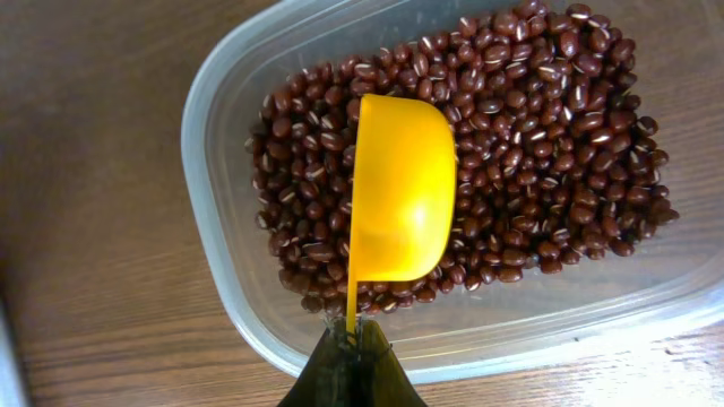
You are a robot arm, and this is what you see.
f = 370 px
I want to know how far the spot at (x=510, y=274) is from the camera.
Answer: about 0.133 m
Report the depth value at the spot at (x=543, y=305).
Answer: about 0.165 m
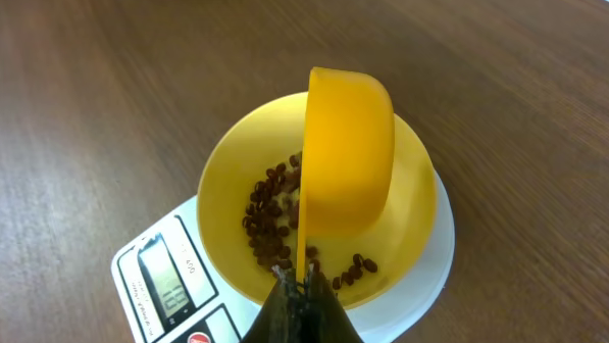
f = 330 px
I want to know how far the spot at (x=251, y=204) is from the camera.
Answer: about 0.202 m
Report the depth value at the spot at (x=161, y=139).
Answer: about 0.303 m
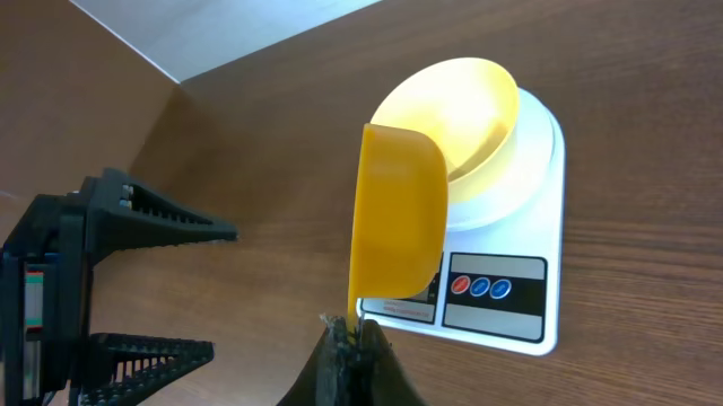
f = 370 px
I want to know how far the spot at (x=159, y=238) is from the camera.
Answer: about 0.186 m
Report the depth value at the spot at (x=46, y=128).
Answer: about 0.729 m
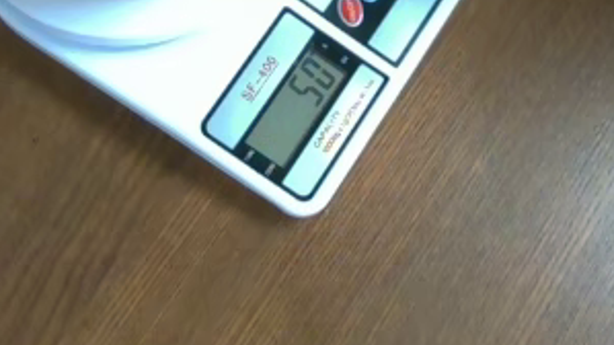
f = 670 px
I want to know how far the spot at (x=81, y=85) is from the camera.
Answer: about 0.302 m
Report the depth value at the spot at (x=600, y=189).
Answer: about 0.309 m
